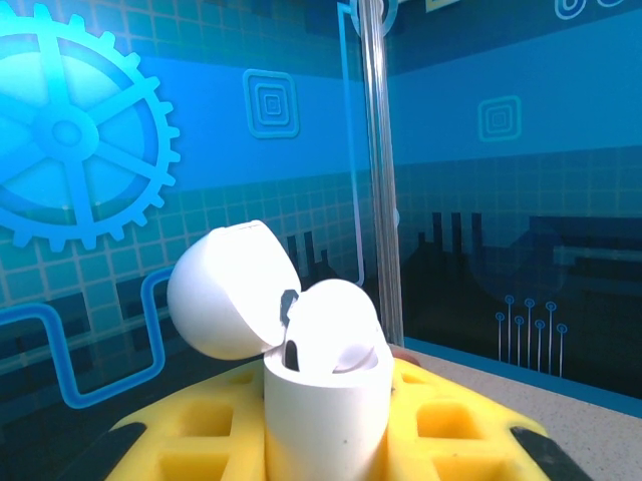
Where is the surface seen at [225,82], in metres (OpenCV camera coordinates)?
(-0.154, -0.254, 0.627)

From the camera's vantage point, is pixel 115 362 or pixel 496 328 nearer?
pixel 115 362

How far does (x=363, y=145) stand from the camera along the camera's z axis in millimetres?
872

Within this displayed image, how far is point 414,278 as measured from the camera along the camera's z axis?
906 millimetres

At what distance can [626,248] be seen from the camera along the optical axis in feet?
2.007

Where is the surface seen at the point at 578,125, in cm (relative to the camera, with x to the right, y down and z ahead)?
(41.6, -18.5, 62.4)

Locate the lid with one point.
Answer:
(233,291)

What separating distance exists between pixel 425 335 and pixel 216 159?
618mm

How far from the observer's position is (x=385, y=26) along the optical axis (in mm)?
826

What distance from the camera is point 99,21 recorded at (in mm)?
497

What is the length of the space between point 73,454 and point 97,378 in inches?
3.79

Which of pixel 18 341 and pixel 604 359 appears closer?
pixel 18 341

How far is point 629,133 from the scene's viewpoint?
581 millimetres

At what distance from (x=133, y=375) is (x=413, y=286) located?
60.8 centimetres

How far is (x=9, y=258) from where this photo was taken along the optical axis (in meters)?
0.442

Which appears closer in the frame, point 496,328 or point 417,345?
point 496,328

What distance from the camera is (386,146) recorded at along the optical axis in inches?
34.12

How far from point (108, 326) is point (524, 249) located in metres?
0.699
